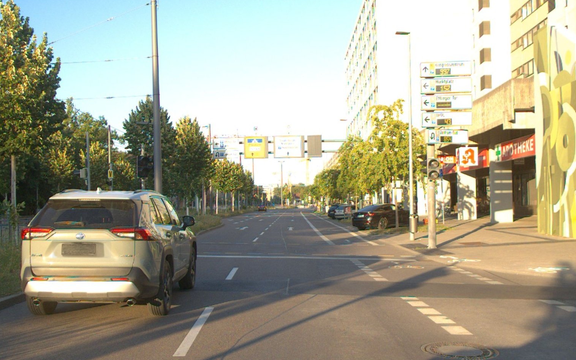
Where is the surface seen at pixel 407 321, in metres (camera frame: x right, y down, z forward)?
(1.52, 1.72, 7.86)

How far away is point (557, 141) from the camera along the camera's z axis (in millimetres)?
24812

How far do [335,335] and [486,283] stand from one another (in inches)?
231

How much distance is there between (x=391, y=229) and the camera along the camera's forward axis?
109ft

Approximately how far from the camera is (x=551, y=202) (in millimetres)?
25381

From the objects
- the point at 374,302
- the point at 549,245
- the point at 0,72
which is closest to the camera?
the point at 374,302

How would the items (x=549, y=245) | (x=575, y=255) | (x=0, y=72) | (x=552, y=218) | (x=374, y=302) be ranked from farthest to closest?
1. (x=552, y=218)
2. (x=549, y=245)
3. (x=575, y=255)
4. (x=0, y=72)
5. (x=374, y=302)

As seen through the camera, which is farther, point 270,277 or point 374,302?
point 270,277

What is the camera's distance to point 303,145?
55.9 metres

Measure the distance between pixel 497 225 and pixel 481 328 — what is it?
26472mm

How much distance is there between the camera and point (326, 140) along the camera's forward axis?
56.4m

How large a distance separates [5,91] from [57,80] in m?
1.32

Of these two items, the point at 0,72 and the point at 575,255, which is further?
the point at 575,255

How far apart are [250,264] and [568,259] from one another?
27.6 feet

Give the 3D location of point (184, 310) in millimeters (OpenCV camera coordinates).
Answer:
(-1469, 1770, 8664)

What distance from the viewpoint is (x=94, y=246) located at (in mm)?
7164

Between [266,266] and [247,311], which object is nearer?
[247,311]

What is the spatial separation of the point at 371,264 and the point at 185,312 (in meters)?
8.41

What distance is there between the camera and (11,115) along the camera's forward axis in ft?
48.8

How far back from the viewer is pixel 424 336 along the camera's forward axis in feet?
22.4

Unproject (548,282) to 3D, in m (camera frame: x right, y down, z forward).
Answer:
(5.23, 1.96, 12.44)

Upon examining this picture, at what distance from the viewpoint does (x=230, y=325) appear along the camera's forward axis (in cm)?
756

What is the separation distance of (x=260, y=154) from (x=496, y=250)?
124 ft
